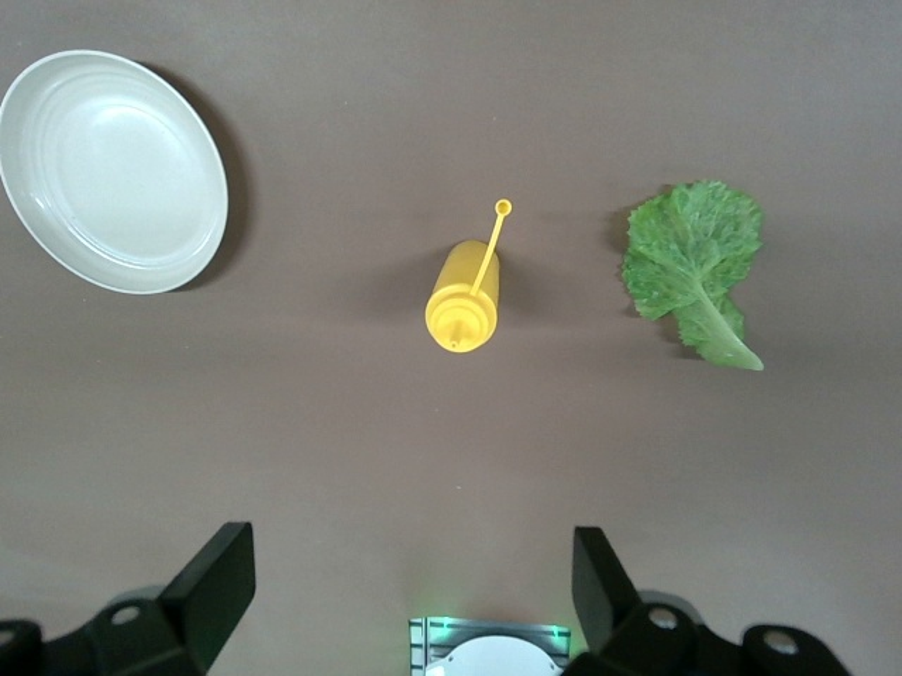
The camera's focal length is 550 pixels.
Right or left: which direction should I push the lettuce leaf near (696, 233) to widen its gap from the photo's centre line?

Right.

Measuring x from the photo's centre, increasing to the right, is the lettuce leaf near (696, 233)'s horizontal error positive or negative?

Positive.

